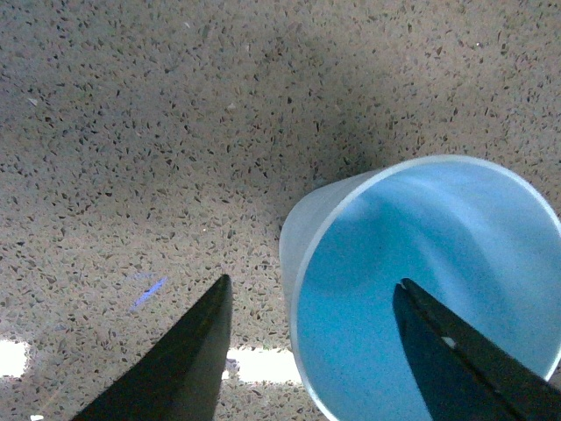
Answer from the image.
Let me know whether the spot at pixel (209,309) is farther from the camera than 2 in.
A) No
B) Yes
B)
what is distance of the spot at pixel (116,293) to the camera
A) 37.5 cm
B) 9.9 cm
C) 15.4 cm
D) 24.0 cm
C)
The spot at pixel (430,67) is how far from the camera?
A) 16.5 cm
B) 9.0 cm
A)
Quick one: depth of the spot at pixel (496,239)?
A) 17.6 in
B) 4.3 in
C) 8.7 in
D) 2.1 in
B)
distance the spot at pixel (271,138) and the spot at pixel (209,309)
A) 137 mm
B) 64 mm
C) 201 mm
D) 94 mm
D)
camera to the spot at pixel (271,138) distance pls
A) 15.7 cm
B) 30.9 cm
A)
